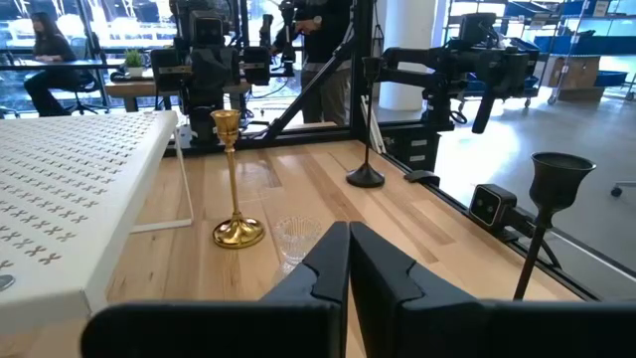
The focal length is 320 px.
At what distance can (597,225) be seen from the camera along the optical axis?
6.048ft

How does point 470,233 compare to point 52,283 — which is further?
point 470,233

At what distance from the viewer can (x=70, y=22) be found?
10.223ft

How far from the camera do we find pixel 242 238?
410mm

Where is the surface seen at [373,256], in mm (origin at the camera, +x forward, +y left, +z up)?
(78, -13, -18)

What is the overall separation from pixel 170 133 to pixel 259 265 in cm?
17.4

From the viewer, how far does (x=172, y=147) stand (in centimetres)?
70.9

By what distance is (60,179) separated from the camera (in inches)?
8.16

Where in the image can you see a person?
[45, 56]

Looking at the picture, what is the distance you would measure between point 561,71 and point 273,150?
4806 mm

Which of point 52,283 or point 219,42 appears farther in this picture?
point 219,42

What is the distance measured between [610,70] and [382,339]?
5449 mm

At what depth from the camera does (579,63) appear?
402.0cm

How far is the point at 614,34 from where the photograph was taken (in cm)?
371.7

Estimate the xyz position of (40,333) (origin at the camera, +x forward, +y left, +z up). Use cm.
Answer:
(28.7, 25.2, -13.5)

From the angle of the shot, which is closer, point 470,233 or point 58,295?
point 58,295

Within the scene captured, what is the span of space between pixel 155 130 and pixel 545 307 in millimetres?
333

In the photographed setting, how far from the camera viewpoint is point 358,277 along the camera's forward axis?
8.9 centimetres
